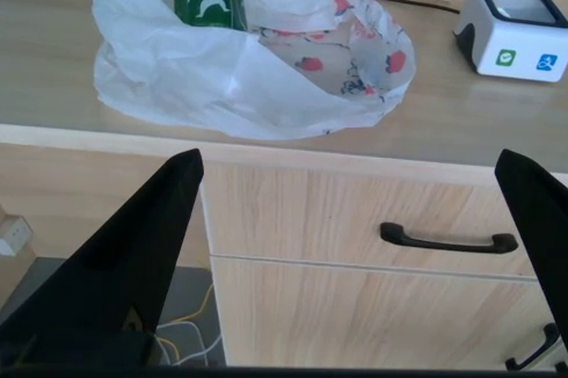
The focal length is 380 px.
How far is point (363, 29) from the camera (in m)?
0.401
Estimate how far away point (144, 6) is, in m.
0.239
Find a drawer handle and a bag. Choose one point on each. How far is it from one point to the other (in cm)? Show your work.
Drawer handle: pixel (503, 245), depth ~ 34.6 cm
Bag: pixel (253, 86), depth ~ 22.6 cm
Offset across the image ~ 23.5 cm
Depth offset = 34.6 - 22.6 = 12.0 cm
Total distance = sqrt(offset across the image**2 + depth offset**2) = sqrt(23.5**2 + 12.0**2) = 26.4 cm
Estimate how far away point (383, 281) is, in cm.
40.4
